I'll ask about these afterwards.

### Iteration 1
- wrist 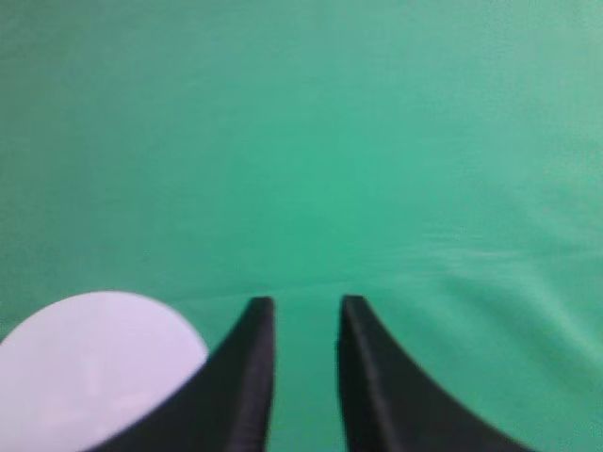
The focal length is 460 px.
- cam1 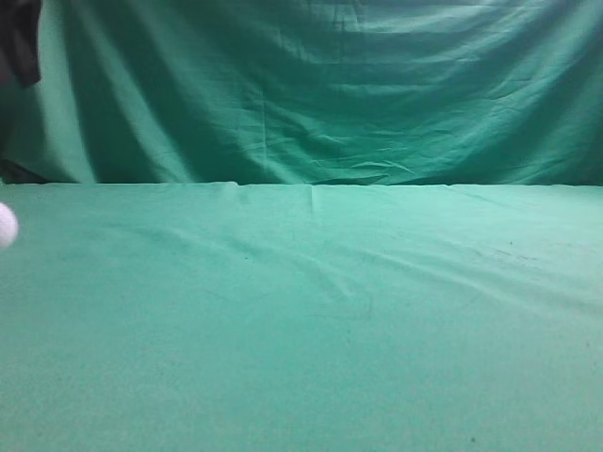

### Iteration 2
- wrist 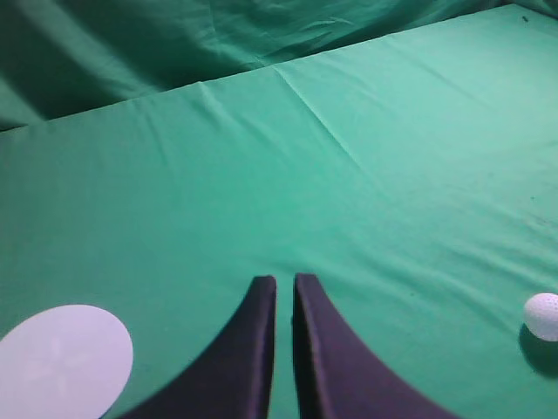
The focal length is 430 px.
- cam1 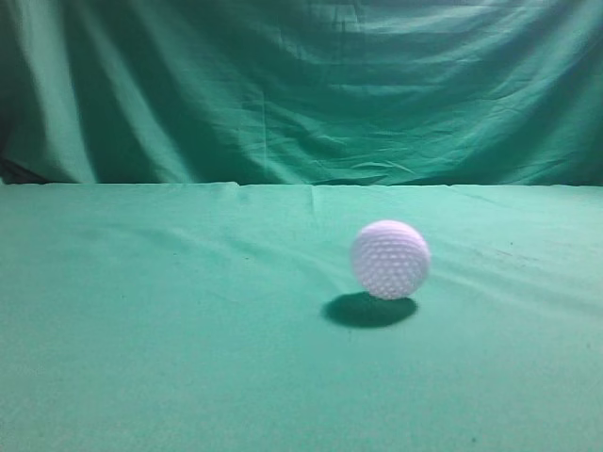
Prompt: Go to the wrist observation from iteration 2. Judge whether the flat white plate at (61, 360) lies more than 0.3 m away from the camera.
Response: Yes

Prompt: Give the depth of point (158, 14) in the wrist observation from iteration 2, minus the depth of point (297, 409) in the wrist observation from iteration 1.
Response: 0.380 m

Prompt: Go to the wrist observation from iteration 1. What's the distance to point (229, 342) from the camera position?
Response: 0.092 m

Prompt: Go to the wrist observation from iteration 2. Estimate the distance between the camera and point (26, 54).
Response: 0.586 m

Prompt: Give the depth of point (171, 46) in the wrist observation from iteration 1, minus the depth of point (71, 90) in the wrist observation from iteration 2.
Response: -0.379 m

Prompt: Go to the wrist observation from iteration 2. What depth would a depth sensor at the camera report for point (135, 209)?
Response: 0.499 m

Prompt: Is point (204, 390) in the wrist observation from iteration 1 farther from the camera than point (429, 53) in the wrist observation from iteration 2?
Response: No

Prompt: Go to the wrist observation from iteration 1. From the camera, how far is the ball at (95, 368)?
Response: 0.240 m

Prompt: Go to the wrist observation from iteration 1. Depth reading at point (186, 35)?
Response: 0.261 m

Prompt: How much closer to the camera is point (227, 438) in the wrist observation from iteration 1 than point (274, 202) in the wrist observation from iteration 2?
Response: 0.438 m

